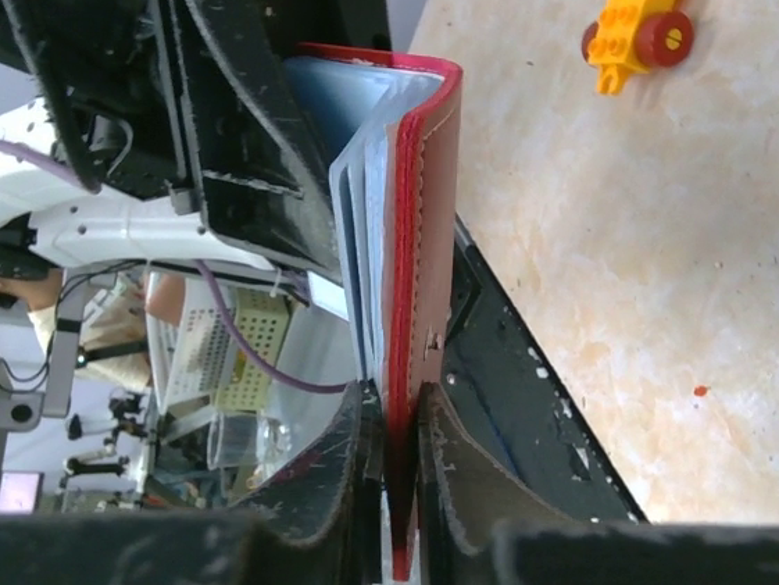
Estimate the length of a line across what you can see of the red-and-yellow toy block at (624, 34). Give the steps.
Physical span ≈ 6.0 cm
Opposite edges: (585, 34), (693, 34)
Apparent span = 693 − 585 = 108 px
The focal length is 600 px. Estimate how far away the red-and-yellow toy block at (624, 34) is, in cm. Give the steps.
Distance = focal length × physical span / apparent span = 600 × 6.0 / 108 = 33.3 cm
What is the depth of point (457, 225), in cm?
51.3
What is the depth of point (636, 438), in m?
0.307
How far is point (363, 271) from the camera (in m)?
0.114
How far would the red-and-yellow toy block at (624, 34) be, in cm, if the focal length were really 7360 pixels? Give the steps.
Distance = focal length × physical span / apparent span = 7360 × 6.0 / 108 = 408.9 cm
